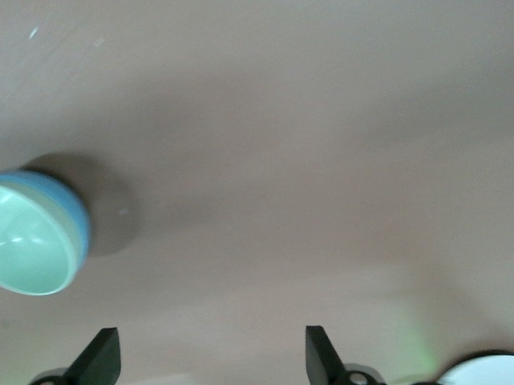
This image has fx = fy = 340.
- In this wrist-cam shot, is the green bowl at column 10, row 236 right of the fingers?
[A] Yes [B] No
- [B]
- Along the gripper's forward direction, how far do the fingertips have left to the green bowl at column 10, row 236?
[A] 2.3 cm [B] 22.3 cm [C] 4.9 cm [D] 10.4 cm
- [B]
